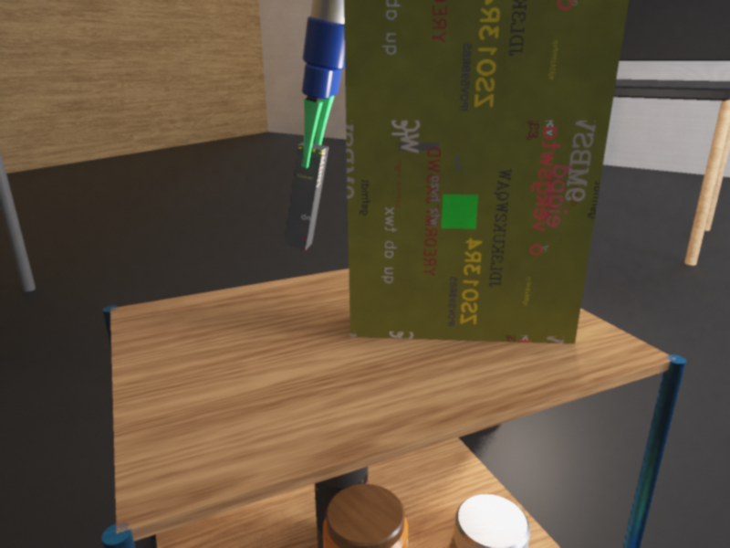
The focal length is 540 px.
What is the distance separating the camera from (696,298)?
51.04 inches

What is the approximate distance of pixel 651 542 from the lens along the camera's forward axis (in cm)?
65.4

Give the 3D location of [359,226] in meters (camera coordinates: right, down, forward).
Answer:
(-0.004, -0.040, 0.453)

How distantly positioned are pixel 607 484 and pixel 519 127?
0.56 metres

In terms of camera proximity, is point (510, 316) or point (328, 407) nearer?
point (328, 407)

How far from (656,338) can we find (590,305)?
17.5cm

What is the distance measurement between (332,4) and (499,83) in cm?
47.7

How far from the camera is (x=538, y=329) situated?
1.560 feet

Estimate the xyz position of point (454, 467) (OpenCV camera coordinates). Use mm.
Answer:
(126, 270, 762)

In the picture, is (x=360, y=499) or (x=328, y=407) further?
(x=360, y=499)

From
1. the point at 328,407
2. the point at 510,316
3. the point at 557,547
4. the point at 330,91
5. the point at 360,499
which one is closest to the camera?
the point at 328,407

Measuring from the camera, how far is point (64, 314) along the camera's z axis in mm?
1240

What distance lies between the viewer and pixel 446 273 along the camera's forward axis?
0.46 m

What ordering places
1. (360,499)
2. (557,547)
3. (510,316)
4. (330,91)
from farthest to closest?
1. (330,91)
2. (557,547)
3. (360,499)
4. (510,316)

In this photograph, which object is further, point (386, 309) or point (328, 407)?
point (386, 309)

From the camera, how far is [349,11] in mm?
393

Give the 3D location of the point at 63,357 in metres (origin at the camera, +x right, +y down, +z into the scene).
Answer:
(-0.589, 0.163, 1.064)

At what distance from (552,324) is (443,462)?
375mm

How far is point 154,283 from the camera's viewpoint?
140.4 cm

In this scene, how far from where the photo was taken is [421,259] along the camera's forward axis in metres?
0.46

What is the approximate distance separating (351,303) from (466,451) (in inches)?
16.52

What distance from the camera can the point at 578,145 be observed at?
16.35 inches

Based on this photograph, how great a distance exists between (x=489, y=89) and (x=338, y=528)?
409mm
